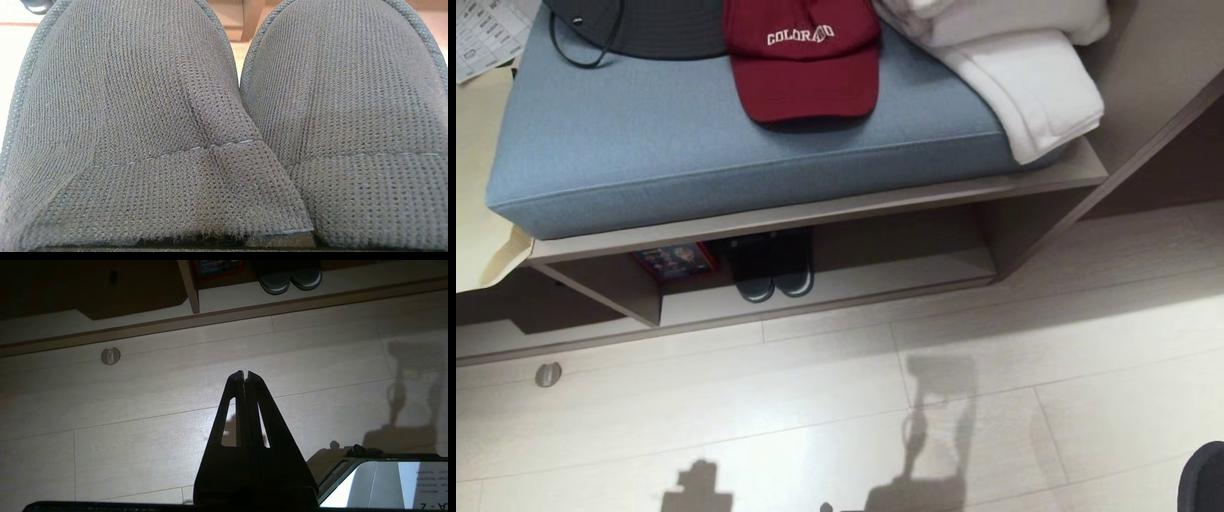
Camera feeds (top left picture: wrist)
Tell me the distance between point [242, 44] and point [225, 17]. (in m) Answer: about 0.095 meters
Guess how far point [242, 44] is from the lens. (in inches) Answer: about 26.8 inches
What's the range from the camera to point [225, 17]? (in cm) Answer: about 62.3 centimeters
